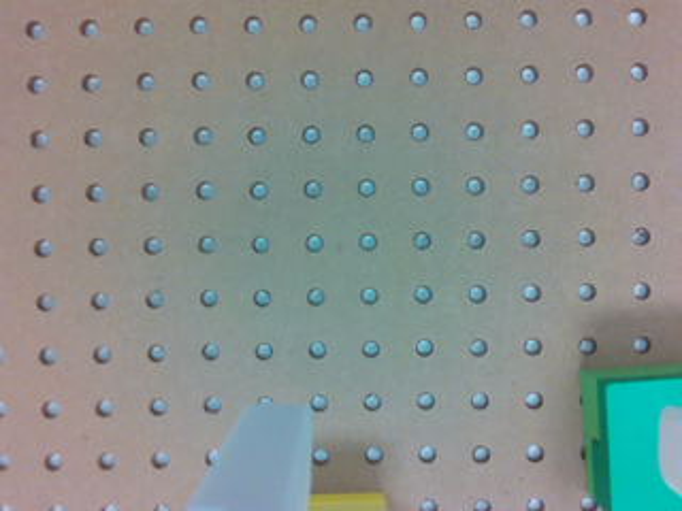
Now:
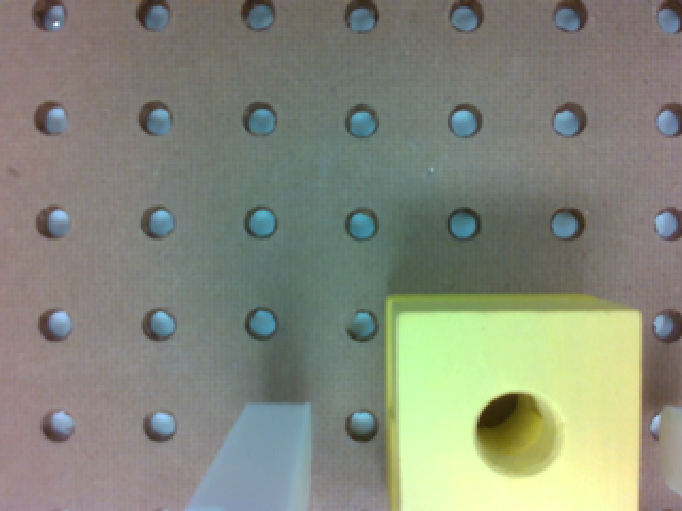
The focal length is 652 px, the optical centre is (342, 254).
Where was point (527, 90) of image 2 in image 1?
[350, 387]
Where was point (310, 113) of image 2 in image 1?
[237, 401]
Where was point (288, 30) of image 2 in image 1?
[225, 359]
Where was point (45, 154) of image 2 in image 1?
[101, 426]
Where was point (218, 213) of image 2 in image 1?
[191, 454]
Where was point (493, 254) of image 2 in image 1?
[335, 471]
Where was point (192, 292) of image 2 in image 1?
[178, 495]
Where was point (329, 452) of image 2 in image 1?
out of view
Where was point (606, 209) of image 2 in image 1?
[393, 447]
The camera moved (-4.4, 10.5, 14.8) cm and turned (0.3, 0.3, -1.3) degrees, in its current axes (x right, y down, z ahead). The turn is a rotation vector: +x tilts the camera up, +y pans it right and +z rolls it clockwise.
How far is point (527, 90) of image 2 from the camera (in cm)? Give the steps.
Match in image 1: (350, 387)
Lens distortion: small
With the camera's turn undone = (350, 387) rotated by (-0.3, -0.3, 1.3) degrees = (344, 391)
Shift in y = 391 − 90 = 301 px
Pixels from centre = 391 − 254 = 137 px
Depth = (focal length × move down − pixels from centre × move ahead) / shift = (652 × 10.5 − 137 × 14.8) / 301 = (6846 − 2027.6) / 301 = 4818.4 / 301 = 16.0 cm
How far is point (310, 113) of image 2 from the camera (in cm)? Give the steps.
Match in image 1: (237, 401)
Lens distortion: small
With the camera's turn undone = (237, 401) rotated by (-0.3, -0.3, 1.3) degrees = (230, 402)
Shift in y = 402 − 113 = 289 px
Pixels from centre = 402 − 254 = 148 px
Depth = (focal length × move down − pixels from centre × move ahead) / shift = (652 × 10.5 − 148 × 14.8) / 289 = (6846 − 2190.4) / 289 = 4655.6 / 289 = 16.1 cm
